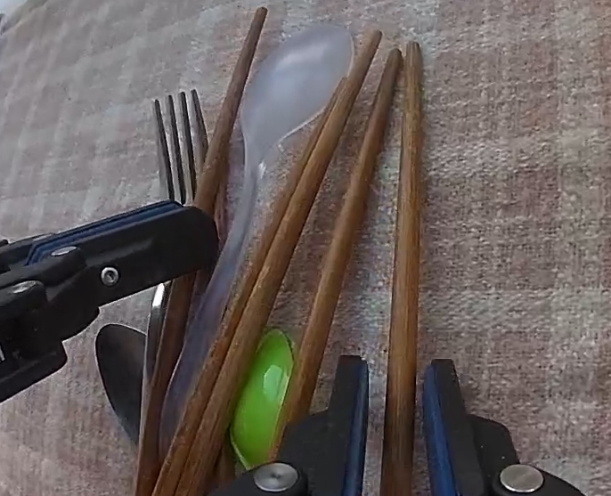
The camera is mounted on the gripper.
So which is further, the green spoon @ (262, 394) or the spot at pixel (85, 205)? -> The spot at pixel (85, 205).
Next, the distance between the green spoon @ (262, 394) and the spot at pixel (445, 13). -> 12.2 centimeters.
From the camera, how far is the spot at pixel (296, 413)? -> 13.1 centimeters.
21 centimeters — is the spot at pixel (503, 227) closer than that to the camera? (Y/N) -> Y.
